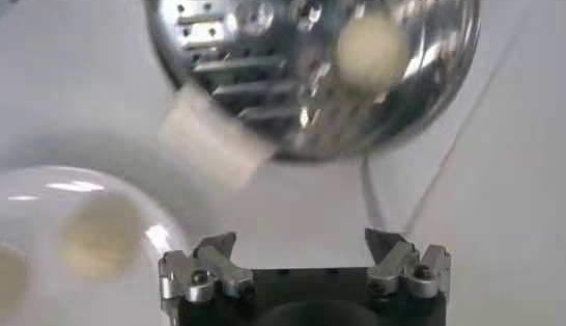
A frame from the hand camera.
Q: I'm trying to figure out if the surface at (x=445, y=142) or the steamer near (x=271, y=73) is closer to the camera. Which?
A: steamer near (x=271, y=73)
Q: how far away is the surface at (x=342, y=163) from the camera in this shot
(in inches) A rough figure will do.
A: 20
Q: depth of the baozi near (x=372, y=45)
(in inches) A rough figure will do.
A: 12
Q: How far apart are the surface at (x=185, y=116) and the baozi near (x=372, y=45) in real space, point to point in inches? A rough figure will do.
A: 7
